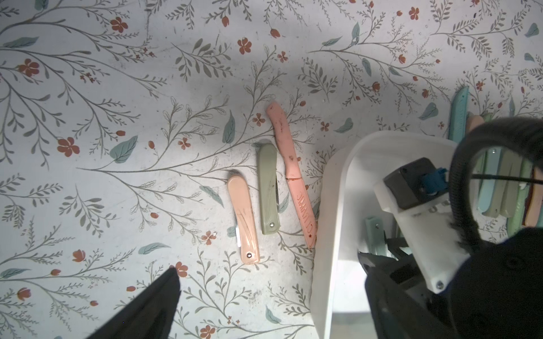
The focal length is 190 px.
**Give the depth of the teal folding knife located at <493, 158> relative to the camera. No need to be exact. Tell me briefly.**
Its depth is about 0.28 m.

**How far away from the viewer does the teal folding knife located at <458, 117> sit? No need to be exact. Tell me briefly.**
Depth: 0.27 m.

